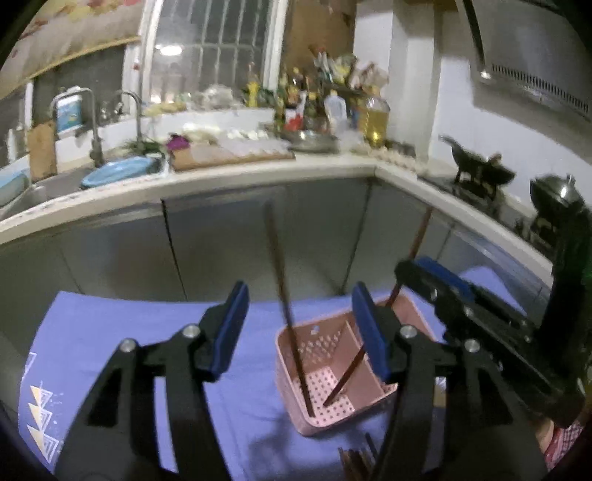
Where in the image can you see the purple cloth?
(111, 333)

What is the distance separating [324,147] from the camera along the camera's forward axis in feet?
2.863

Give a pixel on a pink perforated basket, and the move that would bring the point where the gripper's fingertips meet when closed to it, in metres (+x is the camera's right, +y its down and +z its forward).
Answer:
(326, 426), offset (0.021, 0.113, -0.002)

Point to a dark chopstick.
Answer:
[287, 307]

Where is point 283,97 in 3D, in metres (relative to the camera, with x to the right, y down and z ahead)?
(-0.083, -0.717, 1.044)

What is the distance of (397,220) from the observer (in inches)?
31.61

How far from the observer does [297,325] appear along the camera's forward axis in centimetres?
19.1

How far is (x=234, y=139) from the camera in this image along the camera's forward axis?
0.732m

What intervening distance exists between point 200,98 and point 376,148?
2.830 ft

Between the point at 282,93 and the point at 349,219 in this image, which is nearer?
the point at 349,219

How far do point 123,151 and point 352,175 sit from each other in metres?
0.948

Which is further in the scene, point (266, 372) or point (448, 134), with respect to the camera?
point (448, 134)

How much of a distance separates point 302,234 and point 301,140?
368 mm

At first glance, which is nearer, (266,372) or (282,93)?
(266,372)

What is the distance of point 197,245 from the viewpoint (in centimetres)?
61.8

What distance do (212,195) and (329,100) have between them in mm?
768

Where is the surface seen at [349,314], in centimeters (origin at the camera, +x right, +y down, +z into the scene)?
(5.0, 8.1, 21.8)

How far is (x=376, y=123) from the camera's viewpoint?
95.4cm

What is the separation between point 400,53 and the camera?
86.4 centimetres

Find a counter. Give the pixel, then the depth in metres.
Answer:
(222, 178), 0.562 metres

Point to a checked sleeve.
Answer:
[562, 440]

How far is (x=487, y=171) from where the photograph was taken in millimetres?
572
